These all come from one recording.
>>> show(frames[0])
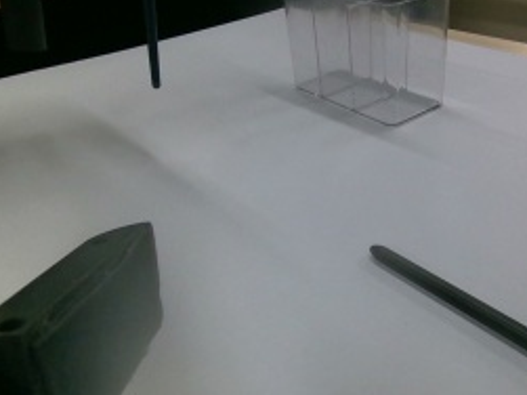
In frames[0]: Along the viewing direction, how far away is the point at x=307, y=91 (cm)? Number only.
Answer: 39.7
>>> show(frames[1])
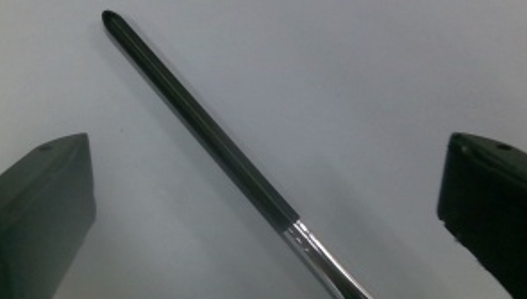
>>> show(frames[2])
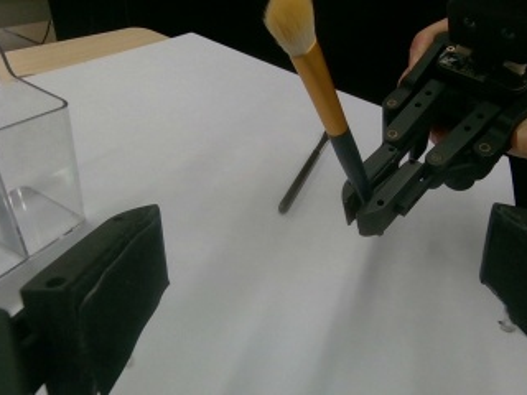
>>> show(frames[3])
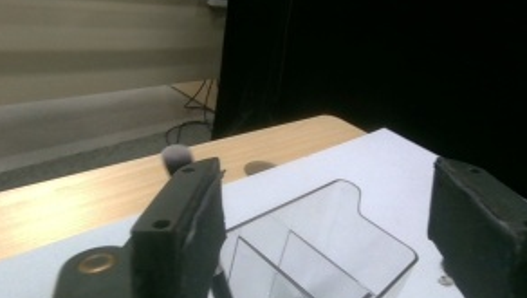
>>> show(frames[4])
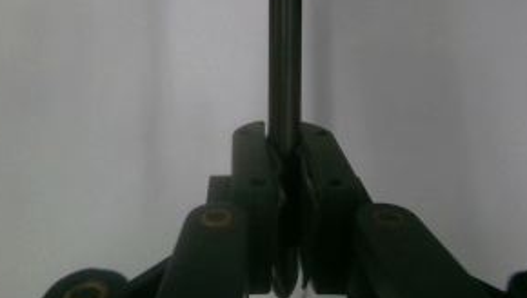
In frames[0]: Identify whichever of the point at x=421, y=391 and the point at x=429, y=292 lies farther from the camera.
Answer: point at x=429, y=292
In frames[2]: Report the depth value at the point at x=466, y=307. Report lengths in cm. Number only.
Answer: 25.1
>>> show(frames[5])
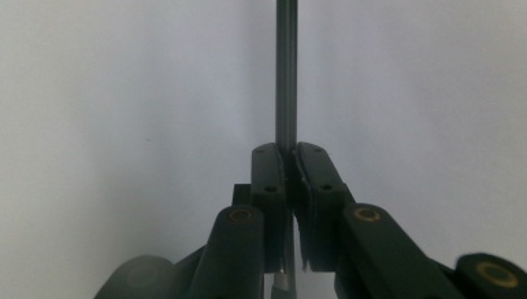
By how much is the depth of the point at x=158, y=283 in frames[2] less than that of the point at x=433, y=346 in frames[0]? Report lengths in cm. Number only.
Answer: 7.8
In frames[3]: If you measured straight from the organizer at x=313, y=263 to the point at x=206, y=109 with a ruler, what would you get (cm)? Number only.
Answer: 195.7
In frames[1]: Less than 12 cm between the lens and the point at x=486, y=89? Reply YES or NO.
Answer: NO.
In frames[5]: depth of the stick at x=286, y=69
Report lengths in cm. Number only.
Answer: 8.8
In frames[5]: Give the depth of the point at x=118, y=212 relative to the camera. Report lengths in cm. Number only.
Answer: 14.7
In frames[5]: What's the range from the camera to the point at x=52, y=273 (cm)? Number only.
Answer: 14.7
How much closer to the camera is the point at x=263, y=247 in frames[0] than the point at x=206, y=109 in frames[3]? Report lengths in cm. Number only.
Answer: 187.6
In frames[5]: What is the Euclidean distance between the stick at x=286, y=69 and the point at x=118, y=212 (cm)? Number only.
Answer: 11.3
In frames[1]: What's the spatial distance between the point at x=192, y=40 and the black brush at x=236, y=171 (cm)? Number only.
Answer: 5.3
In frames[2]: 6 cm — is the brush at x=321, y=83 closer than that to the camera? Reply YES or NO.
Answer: NO.
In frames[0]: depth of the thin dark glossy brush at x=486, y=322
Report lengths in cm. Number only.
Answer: 16.7
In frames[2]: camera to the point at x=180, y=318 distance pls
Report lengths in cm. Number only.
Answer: 20.6
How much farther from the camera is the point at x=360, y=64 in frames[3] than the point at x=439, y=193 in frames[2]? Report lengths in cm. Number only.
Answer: 92.7
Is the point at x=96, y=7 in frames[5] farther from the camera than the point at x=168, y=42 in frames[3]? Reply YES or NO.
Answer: NO.
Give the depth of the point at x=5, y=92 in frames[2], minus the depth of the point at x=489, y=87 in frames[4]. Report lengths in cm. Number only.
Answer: 3.9
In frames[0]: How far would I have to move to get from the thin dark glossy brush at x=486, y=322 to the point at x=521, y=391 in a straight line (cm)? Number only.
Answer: 2.9
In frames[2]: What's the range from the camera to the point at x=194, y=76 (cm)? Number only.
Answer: 44.9
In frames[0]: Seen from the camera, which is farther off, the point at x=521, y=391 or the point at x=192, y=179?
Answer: point at x=192, y=179
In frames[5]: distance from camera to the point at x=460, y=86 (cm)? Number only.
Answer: 14.6
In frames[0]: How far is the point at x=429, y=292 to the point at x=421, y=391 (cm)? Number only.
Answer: 4.8
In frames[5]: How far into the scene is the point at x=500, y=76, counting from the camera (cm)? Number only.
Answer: 14.5
